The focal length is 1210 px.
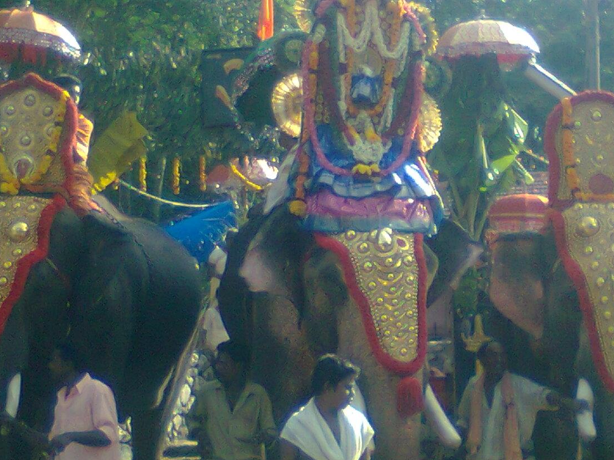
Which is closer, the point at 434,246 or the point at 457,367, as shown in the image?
the point at 434,246

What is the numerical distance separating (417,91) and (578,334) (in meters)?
1.45

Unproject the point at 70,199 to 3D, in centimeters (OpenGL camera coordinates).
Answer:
(-121, 16, -618)

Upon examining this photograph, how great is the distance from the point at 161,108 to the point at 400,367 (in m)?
9.79

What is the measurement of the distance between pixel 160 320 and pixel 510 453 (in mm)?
2229

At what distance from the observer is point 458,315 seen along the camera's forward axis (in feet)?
32.6

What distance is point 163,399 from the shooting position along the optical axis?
8.13 m

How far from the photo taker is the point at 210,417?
19.0 ft

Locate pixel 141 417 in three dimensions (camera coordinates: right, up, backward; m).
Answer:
(-1.09, -1.23, -7.92)

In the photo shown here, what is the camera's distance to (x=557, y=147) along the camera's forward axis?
6260 mm

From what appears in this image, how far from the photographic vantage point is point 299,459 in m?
4.80

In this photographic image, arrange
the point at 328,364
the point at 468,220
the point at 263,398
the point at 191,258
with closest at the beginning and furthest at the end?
1. the point at 328,364
2. the point at 263,398
3. the point at 191,258
4. the point at 468,220

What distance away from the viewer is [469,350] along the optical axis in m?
8.49

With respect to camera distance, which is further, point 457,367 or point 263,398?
point 457,367

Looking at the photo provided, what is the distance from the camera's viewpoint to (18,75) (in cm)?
1039

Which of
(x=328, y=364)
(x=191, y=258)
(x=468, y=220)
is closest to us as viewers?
(x=328, y=364)

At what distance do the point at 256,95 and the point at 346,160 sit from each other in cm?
149

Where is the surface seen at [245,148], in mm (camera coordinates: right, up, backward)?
(-542, 716, -10698)

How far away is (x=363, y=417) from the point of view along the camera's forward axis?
4.96 m

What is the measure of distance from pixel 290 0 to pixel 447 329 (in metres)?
4.35

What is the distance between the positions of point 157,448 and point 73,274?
2311mm

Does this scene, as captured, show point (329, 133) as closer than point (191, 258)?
Yes

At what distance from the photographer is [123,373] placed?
6.63 m
